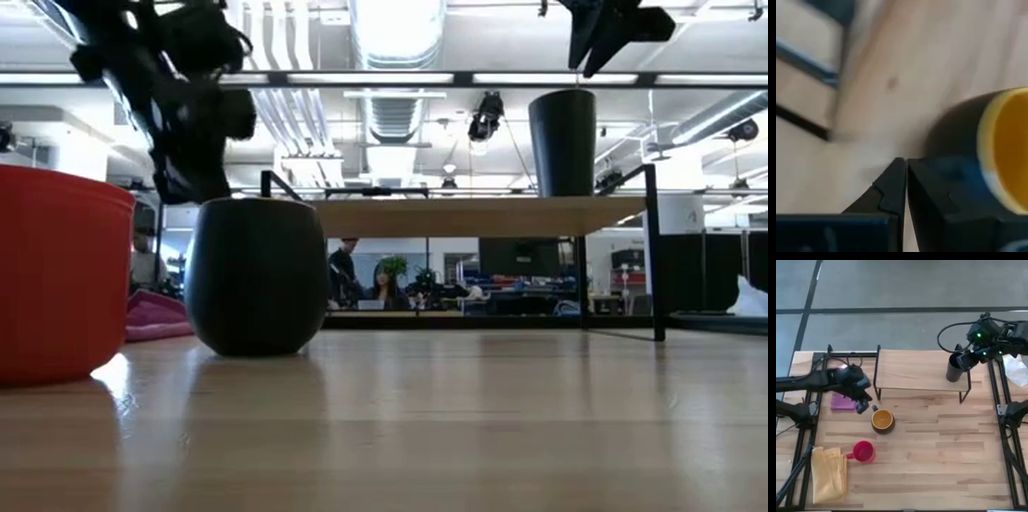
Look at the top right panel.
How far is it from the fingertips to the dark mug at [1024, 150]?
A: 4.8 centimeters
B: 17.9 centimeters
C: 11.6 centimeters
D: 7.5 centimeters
C: 11.6 centimeters

